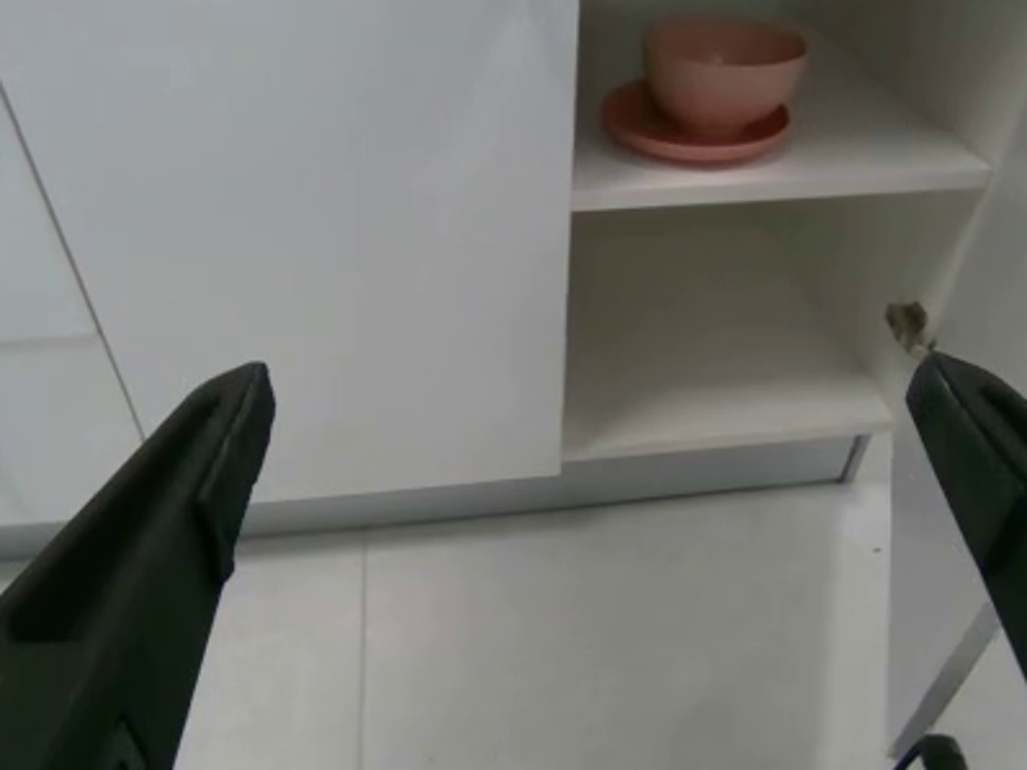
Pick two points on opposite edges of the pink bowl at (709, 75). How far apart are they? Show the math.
True size ≈ 12.6 cm
Endpoints: (647, 75), (799, 75)
Size in the image = 799 − 647 = 152 px
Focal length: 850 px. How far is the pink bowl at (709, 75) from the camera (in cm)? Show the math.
Distance = focal length × true size / size in the image = 850 × 12.6 / 152 = 70.5 cm
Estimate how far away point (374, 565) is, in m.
0.875
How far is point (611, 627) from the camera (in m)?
0.835
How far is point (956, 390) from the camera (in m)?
0.117
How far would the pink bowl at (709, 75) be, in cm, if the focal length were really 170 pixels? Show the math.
Distance = focal length × true size / size in the image = 170 × 12.6 / 152 = 14.1 cm
